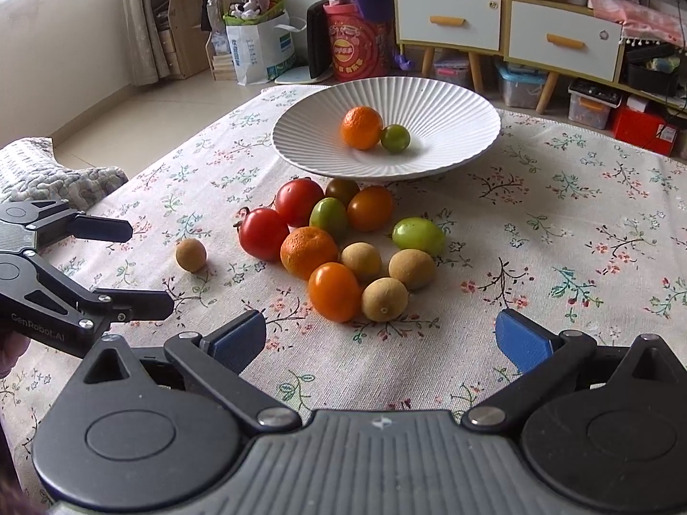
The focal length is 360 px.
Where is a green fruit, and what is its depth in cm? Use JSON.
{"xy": [419, 234], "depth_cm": 22.2}
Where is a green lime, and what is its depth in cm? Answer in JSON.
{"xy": [395, 138], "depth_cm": 31.1}
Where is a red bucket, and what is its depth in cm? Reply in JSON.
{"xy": [358, 41], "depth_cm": 123.1}
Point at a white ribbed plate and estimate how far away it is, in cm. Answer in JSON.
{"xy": [451, 125], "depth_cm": 32.6}
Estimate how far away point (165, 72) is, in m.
1.75
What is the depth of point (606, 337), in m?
0.18
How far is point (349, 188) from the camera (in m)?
0.27
